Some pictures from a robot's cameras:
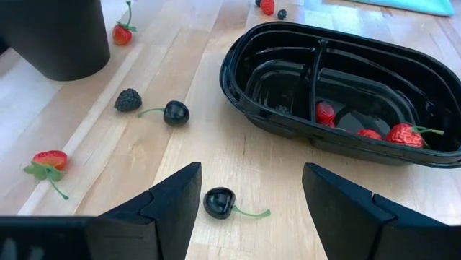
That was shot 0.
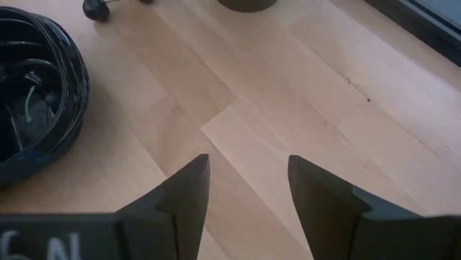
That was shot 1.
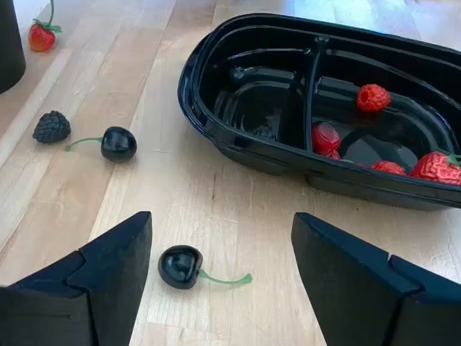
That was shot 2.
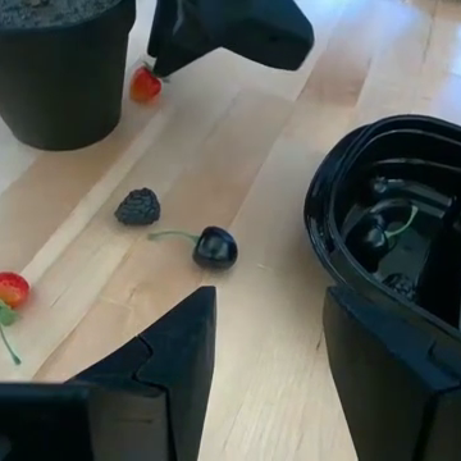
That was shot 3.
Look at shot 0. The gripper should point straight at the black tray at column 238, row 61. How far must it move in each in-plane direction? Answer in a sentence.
The gripper is lined up with the black tray at column 238, row 61 once it moves 0.2 inches left and 1.6 inches up.
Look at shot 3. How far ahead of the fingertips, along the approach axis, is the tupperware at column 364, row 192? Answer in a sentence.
Depth-wise, along the approach, the tupperware at column 364, row 192 lies in front of the fingers by 6.9 inches.
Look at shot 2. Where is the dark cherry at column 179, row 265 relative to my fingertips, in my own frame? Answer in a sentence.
Reaching the dark cherry at column 179, row 265 means the fingers travel 0.7 inches left, 2.2 inches down and 2.2 inches forward.
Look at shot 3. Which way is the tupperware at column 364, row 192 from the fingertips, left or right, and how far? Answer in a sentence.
Relative to the jaws, the side-to-side position of the tupperware at column 364, row 192 is 3.2 inches right.
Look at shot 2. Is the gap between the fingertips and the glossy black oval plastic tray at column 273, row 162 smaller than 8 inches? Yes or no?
yes
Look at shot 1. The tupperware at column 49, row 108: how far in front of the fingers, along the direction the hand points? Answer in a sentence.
In the gripper's forward direction, the gap from the tips to the tupperware at column 49, row 108 measures 4.3 inches.
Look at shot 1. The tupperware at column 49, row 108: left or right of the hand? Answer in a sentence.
To grasp the tupperware at column 49, row 108, the jaws have to slide left.
